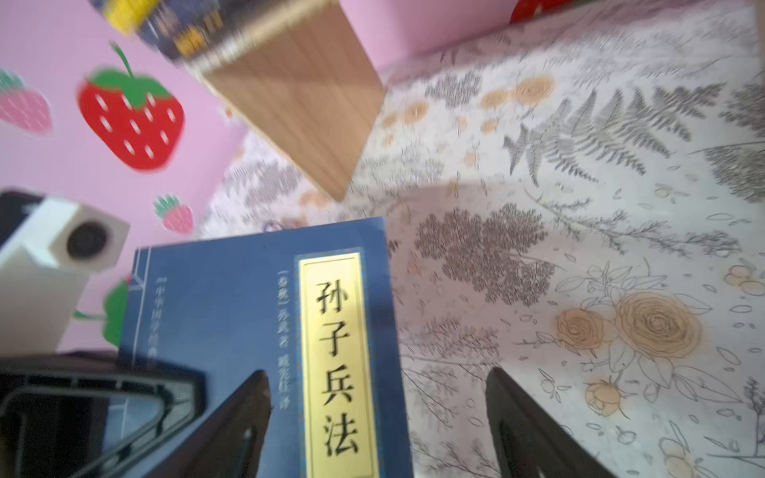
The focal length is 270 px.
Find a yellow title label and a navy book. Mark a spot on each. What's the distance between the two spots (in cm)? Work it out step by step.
Yellow title label: at (341, 439), depth ≈ 11.5 cm
Navy book: at (275, 302), depth ≈ 13.2 cm
Difference across the image ≈ 6.2 cm
Depth difference = 13.2 - 11.5 = 1.7 cm
Straight-line distance = √(difference across the image² + depth difference²) = √(6.2² + 1.7²) = 6.4 cm
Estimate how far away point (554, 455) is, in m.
0.060
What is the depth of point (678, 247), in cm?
18.2
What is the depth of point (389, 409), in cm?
11.7
